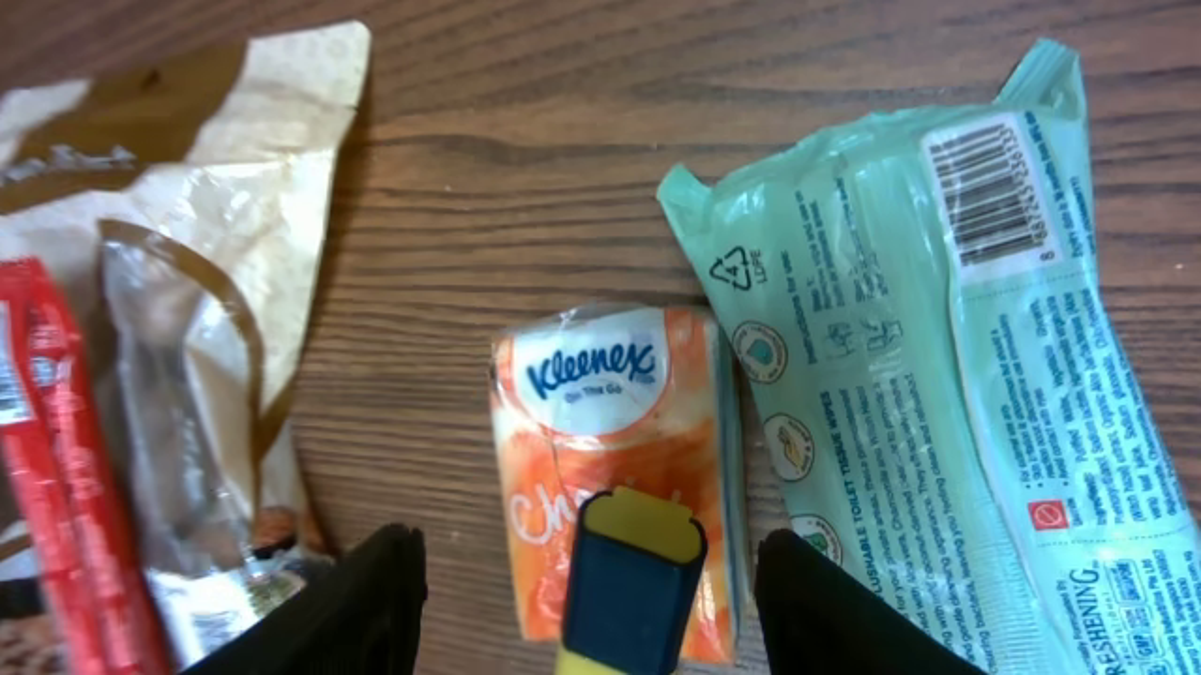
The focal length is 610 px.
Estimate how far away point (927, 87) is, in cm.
12.9
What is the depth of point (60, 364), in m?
0.157
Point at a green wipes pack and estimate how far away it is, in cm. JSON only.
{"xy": [890, 250], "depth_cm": 11.5}
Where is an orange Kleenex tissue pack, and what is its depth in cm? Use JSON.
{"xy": [614, 402], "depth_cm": 12.7}
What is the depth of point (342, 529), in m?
0.187
